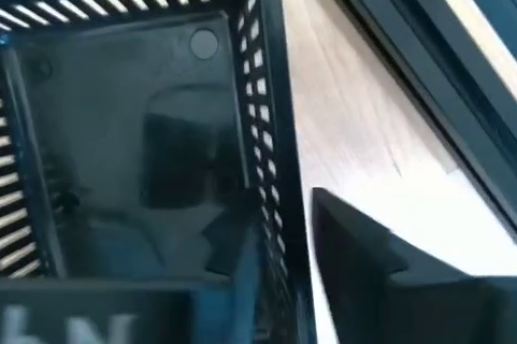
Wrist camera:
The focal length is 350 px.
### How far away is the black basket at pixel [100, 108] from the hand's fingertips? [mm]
roughly 99 mm

